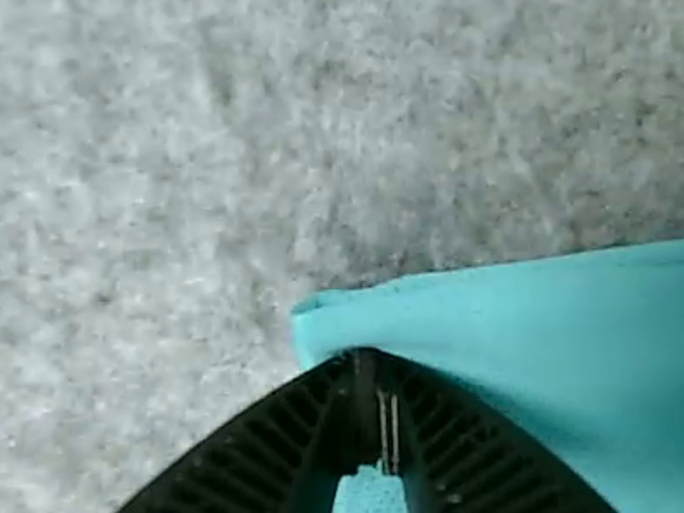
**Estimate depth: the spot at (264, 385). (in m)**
~0.123 meters

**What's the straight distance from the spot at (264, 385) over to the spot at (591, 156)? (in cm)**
~5.9 centimeters

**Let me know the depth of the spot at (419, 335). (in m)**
~0.116 meters

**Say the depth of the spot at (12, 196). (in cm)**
~11.2 centimeters

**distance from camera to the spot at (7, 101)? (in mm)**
~107 millimeters

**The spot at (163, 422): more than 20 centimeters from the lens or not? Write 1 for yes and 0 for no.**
0

